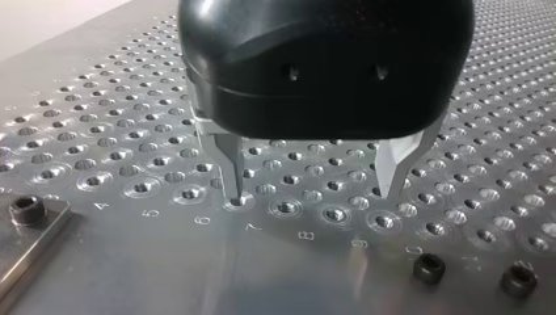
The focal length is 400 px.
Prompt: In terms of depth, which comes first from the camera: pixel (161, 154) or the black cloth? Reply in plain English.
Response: I can't tell, because I don't see any black cloth.

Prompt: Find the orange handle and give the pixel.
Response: I don't see an orange handle.

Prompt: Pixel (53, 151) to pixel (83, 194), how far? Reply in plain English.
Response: Going straight from pixel (53, 151) to pixel (83, 194) covers 3.9 cm.

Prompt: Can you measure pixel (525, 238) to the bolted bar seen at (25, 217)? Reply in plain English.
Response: The distance separating pixel (525, 238) and the bolted bar seen at (25, 217) is roughly 18.6 cm.

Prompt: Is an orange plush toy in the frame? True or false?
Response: False

